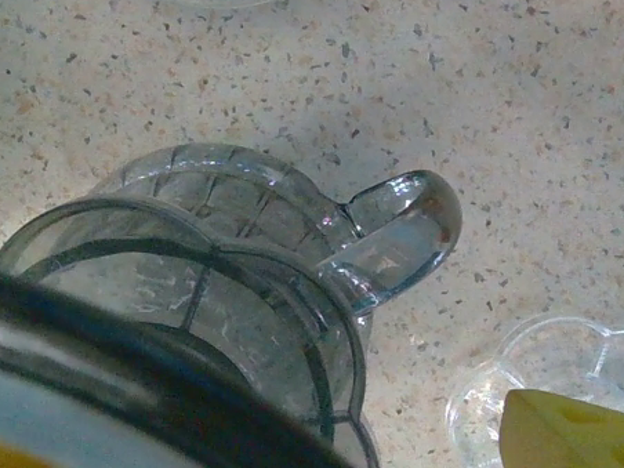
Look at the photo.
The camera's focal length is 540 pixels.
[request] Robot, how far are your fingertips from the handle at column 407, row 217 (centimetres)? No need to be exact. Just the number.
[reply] 5
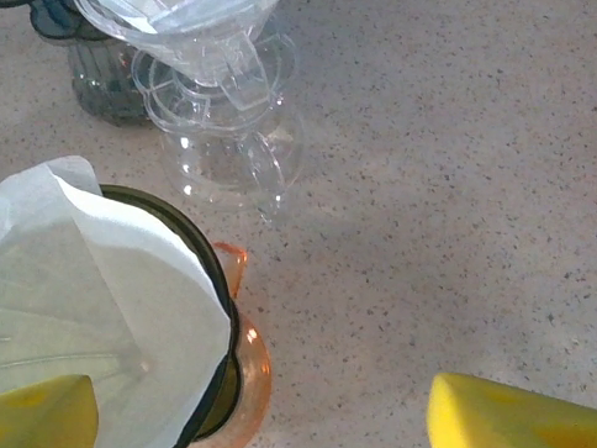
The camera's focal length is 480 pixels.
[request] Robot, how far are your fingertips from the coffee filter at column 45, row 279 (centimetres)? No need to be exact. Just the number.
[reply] 13
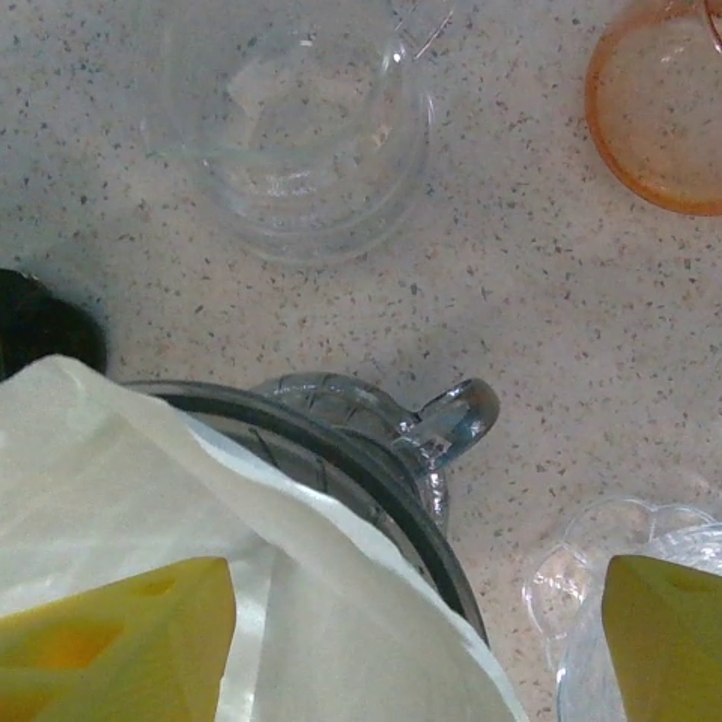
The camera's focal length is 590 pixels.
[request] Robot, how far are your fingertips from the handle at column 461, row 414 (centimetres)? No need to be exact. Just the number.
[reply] 9
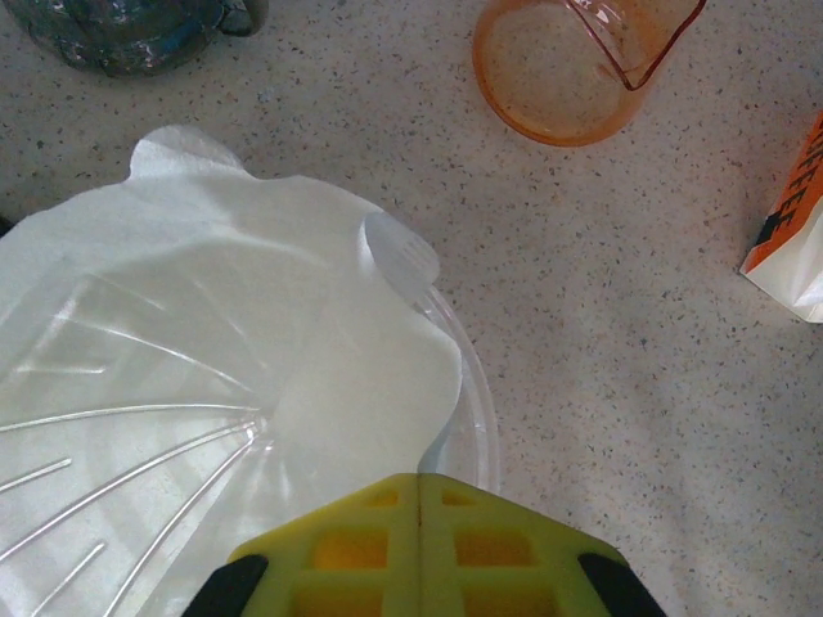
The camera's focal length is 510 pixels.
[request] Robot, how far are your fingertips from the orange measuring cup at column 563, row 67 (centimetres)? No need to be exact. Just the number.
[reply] 29
